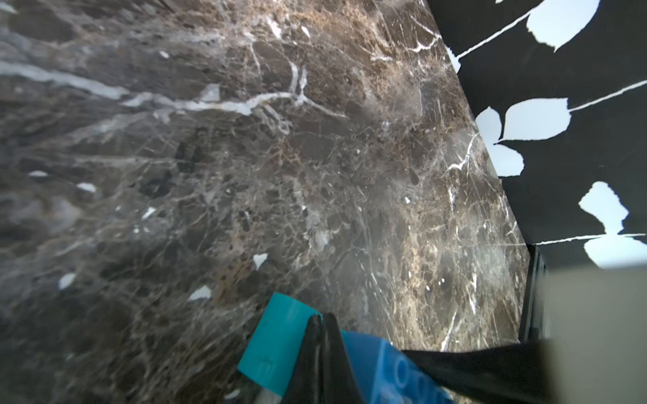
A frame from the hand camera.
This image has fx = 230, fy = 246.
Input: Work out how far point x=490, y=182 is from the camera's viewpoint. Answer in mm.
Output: Point x=490, y=182 sits 385 mm from the camera.
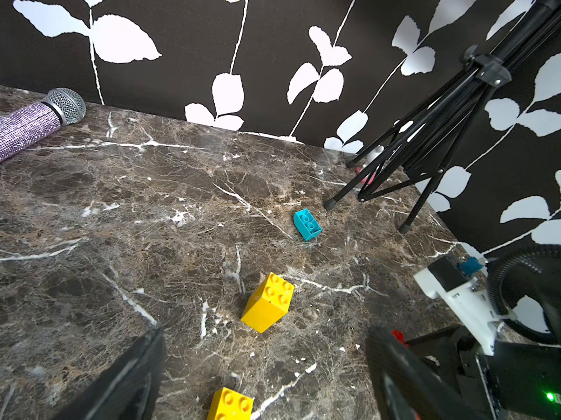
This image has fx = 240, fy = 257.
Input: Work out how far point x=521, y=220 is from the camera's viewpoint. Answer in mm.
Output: Point x=521, y=220 sits 634 mm from the camera.
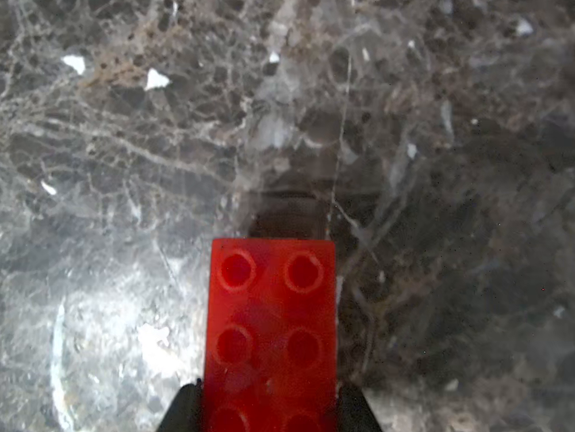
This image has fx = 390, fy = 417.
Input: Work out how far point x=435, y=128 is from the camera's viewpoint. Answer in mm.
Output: Point x=435, y=128 sits 119 mm from the camera.
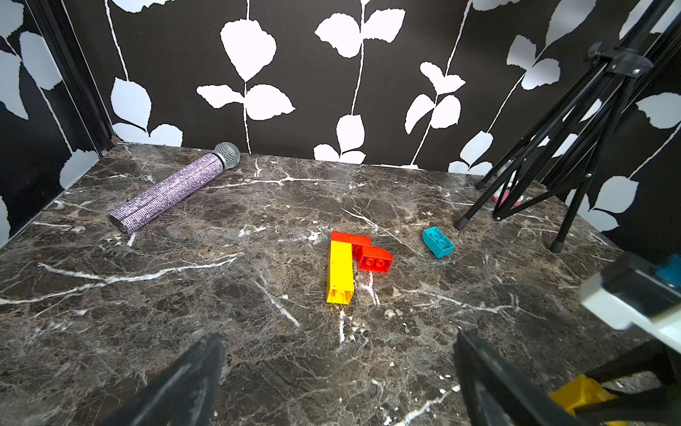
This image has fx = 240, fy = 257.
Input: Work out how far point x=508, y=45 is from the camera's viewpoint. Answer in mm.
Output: Point x=508, y=45 sits 515 mm from the camera.
